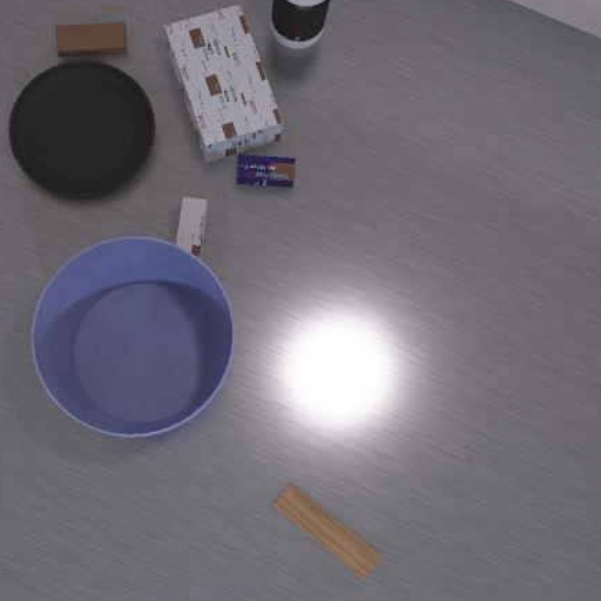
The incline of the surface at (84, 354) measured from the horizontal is 0°.
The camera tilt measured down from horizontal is 77°.
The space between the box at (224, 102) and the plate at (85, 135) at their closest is 36 millimeters.
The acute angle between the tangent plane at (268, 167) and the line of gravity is 90°.
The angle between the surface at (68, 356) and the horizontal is 75°.
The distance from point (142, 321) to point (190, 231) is 103 millimeters.
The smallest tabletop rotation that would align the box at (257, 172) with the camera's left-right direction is 2°.
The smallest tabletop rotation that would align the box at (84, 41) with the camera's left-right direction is 5°.
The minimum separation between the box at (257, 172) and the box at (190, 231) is 43 millimeters.
